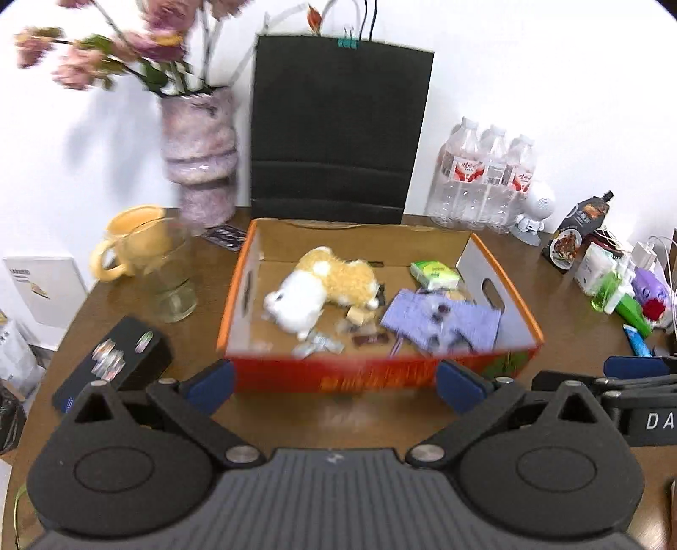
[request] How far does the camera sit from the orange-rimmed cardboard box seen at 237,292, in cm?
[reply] Close to 31.6 cm.
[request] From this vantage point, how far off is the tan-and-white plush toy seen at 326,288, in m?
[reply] Its depth is about 0.372 m.
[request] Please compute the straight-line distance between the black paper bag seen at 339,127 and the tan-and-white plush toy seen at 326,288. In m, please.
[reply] They're about 0.241 m apart.
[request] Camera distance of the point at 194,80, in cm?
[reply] The point at 194,80 sits about 35.9 cm away.
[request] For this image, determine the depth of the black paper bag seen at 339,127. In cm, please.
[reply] Approximately 42.5 cm.
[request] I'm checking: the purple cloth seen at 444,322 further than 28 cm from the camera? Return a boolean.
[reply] true
